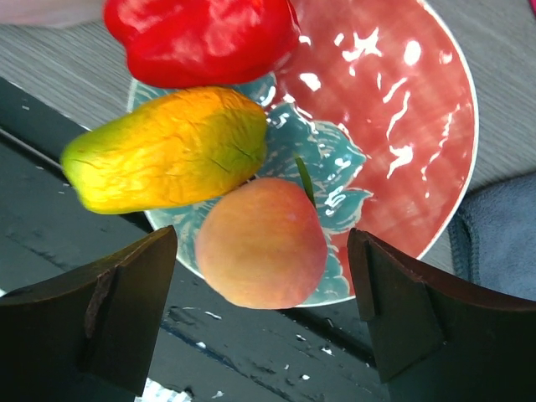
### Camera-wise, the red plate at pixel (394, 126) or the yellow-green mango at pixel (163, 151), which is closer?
The yellow-green mango

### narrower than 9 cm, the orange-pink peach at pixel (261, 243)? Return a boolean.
True

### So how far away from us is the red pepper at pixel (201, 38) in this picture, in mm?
Approximately 146 mm

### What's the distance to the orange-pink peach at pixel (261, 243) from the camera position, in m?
Approximately 0.154 m

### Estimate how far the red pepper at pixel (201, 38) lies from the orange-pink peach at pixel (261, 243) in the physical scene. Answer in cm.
Approximately 9.7 cm

